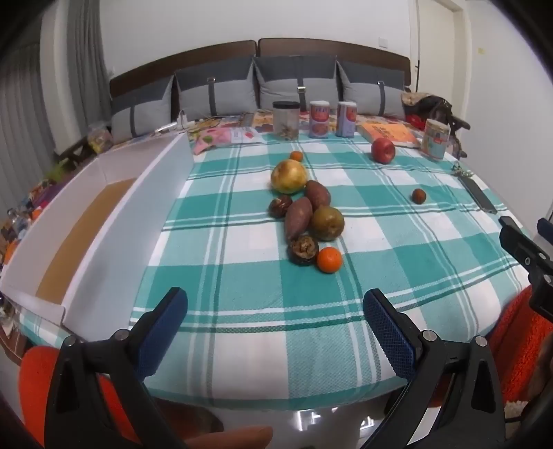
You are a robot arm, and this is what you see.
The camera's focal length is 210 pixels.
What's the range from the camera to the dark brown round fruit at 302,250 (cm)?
Approximately 26.4 cm
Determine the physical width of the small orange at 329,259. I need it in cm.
Approximately 3.3 cm
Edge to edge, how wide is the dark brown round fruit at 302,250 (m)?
Approximately 0.039 m
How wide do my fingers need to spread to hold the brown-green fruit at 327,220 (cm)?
Approximately 4.7 cm
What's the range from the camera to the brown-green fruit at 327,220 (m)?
Approximately 0.282 m
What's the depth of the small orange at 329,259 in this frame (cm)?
Approximately 25.3 cm
